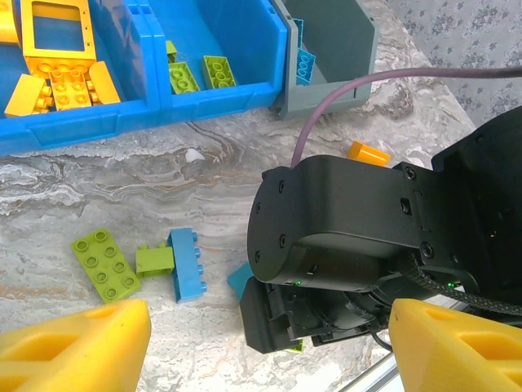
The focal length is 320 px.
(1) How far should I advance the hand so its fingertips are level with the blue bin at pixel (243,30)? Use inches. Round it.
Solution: 15 inches
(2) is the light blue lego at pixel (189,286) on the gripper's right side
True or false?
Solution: false
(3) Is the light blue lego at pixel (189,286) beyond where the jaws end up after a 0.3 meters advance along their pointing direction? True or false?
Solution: false
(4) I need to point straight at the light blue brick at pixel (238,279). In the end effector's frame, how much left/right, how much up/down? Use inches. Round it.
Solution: 1 inch to the left and 5 inches down
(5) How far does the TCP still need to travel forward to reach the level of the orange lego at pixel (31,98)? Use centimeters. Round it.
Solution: 23 centimeters
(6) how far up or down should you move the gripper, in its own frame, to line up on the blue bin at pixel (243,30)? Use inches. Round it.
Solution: 3 inches up
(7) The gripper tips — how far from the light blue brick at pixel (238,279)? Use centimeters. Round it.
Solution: 23 centimeters
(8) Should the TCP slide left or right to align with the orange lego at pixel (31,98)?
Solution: left
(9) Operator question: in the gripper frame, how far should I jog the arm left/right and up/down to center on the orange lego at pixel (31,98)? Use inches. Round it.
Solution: 9 inches left, then 1 inch up
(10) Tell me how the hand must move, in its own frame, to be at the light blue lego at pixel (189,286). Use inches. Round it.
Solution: 3 inches left, then 5 inches down, then 6 inches forward
